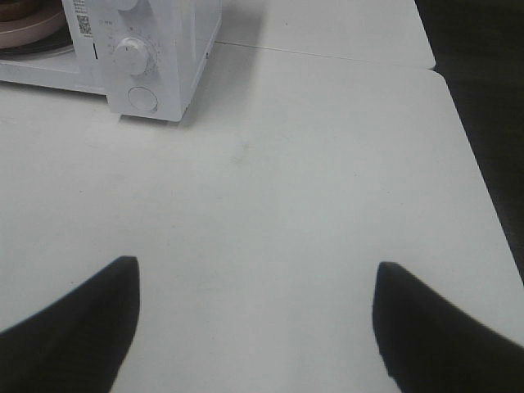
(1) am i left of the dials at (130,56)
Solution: No.
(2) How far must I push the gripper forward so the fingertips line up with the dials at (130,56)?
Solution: 36.8 cm ahead.
